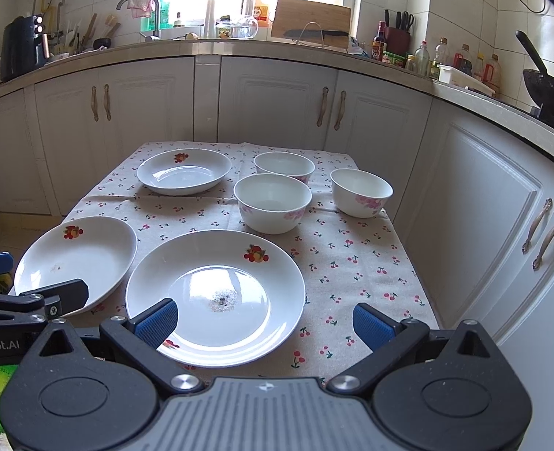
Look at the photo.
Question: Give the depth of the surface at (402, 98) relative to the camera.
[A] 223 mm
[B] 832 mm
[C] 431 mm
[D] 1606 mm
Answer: B

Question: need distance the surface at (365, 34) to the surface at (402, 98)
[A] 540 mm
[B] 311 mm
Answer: A

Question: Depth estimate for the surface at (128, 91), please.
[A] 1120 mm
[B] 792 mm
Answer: B

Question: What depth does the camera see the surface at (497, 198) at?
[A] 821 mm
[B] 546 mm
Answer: B

